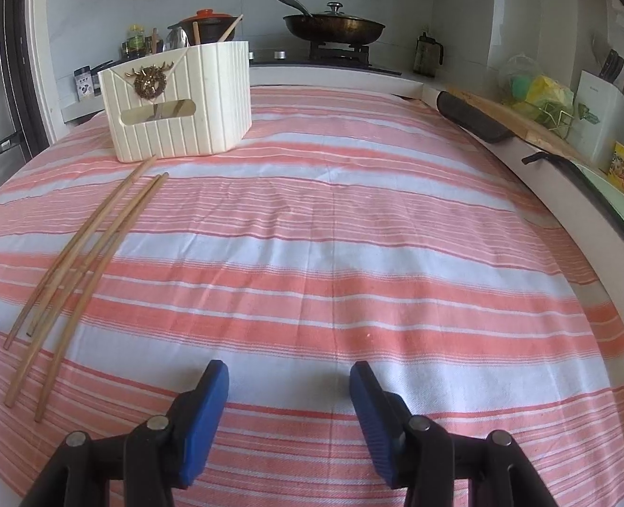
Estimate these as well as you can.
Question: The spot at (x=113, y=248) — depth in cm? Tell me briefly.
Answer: The camera is separated from the spot at (x=113, y=248) by 17.3cm.

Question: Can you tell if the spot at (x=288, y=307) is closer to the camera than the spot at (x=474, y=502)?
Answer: No

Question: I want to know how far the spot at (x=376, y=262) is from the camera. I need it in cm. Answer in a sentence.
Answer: The camera sees the spot at (x=376, y=262) at a depth of 17.6cm.

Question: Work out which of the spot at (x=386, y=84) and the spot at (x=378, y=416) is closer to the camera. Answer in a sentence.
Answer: Of the spot at (x=386, y=84) and the spot at (x=378, y=416), the one in front from the camera's view is the spot at (x=378, y=416).

